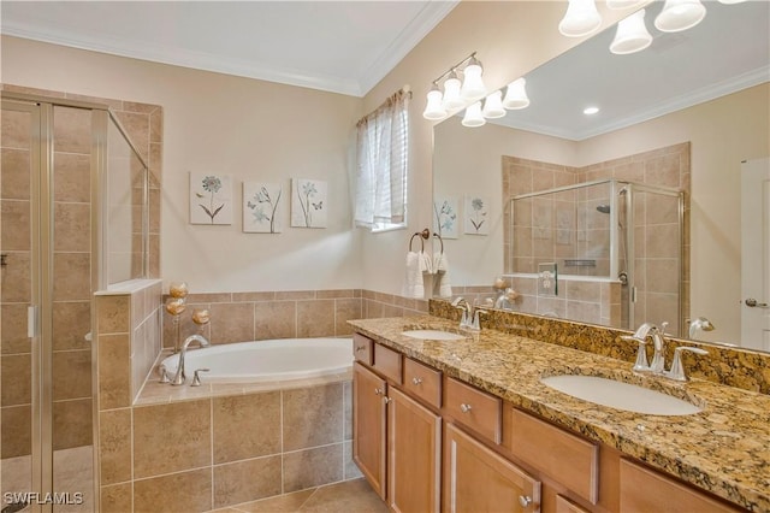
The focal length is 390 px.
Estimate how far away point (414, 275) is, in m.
2.357
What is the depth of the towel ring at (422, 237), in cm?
245.7
